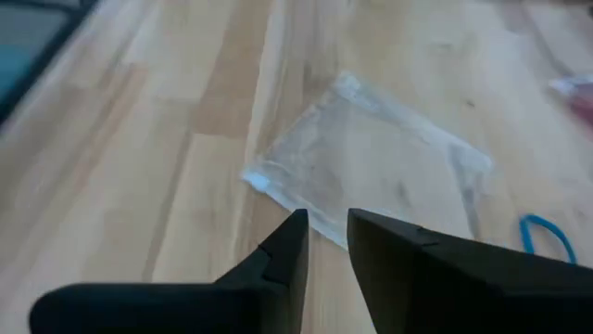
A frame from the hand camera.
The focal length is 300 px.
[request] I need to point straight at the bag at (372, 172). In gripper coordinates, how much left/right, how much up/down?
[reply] right: 49mm; down: 33mm
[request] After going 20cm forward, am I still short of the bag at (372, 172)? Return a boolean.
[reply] false
